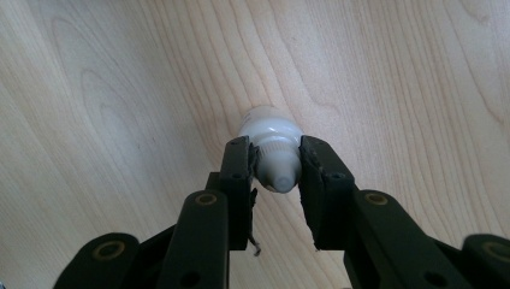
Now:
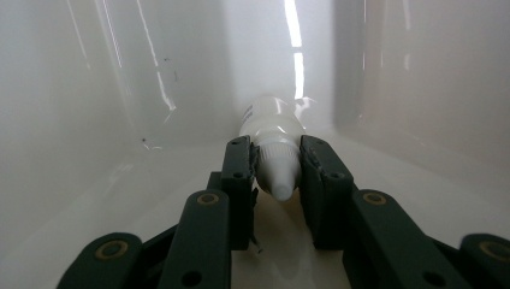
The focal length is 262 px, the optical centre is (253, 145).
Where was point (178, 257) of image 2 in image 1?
on the gripper
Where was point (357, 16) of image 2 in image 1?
out of view
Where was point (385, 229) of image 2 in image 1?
on the gripper
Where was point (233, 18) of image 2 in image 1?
out of view
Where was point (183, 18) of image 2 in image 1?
out of view
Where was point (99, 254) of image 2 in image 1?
on the gripper
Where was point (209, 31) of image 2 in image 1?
out of view
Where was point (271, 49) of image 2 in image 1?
out of view
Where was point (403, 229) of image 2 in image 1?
on the gripper
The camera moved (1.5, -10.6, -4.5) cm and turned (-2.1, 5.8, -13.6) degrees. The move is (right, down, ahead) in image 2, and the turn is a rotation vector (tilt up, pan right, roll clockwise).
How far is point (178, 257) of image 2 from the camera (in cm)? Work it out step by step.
Same point in image 1: it moves with the camera, so can't triangulate
Depth by eye ≈ 5.3 cm
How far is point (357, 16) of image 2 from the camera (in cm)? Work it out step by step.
Same point in image 1: out of view, so can't triangulate
Depth by eye ≈ 15.8 cm
